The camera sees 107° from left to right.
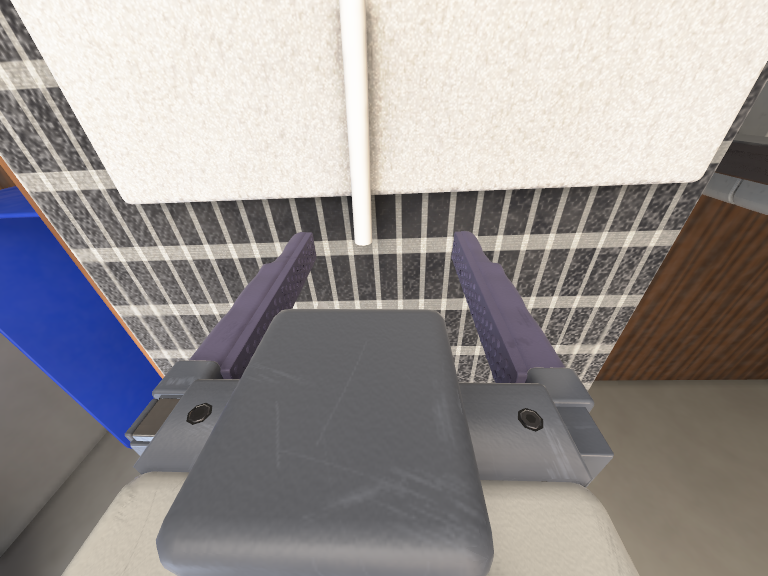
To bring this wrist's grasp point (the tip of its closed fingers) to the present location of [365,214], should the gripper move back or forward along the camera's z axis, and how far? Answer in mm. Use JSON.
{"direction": "forward", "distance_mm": 72}

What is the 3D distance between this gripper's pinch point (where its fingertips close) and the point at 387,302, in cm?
16.5

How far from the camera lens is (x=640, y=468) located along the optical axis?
116.8 cm

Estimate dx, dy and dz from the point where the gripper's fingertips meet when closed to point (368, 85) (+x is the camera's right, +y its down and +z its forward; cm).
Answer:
(-1.1, -11.8, 3.4)

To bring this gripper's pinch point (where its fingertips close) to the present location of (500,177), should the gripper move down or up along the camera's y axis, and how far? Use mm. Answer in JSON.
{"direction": "up", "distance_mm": 66}

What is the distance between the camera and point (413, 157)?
0.743ft

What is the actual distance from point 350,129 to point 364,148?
0.016 meters

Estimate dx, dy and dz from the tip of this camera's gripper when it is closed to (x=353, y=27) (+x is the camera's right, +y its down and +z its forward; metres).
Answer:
(-0.018, -0.133, 0.005)

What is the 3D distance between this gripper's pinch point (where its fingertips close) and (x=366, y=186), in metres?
0.083

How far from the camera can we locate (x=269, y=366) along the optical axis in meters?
0.041

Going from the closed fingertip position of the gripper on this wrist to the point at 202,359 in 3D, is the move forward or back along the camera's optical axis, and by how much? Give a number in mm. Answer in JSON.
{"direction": "back", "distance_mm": 83}

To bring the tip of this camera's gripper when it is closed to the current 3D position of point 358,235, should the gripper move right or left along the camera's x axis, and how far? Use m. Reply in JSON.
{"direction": "left", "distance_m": 0.022}

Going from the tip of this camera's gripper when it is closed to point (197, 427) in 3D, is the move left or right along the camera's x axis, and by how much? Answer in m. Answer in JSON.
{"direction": "left", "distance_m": 0.037}

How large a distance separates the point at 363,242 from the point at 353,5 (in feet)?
0.499

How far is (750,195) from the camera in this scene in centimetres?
56.8

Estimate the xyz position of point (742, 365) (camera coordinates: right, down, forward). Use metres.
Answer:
(1.812, 0.392, 1.428)

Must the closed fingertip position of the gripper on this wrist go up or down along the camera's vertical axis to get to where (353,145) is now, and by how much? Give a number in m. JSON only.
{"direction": "up", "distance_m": 0.080}

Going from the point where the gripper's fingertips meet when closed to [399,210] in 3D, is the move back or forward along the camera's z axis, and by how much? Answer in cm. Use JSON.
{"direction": "forward", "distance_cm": 9.9}

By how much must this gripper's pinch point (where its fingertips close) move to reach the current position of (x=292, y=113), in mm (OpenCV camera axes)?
(-68, -105, 45)
